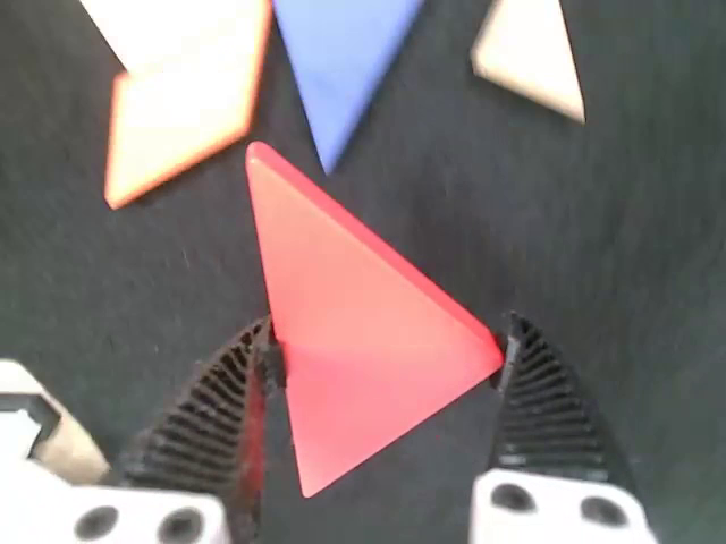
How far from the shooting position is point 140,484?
79 mm

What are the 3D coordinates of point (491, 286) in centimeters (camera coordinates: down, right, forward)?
(0.8, 4.8, 18.3)

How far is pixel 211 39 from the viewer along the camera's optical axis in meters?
0.142

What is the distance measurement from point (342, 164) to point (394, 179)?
1.7 centimetres

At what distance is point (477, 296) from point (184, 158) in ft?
0.356

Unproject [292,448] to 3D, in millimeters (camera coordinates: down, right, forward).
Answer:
(77, -27, 216)

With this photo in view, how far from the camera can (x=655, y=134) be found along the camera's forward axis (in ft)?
0.541

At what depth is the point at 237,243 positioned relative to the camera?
6.81 inches

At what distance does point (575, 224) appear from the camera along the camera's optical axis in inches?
6.92

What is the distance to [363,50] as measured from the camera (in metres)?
0.143

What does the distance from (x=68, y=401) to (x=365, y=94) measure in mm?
160

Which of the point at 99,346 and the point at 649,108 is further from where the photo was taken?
the point at 99,346

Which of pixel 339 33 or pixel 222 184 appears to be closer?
pixel 339 33

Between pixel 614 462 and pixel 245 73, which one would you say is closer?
pixel 614 462

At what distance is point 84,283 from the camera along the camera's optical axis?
0.177m

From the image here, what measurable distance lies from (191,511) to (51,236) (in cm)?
12.8

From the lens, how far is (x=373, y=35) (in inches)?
5.58
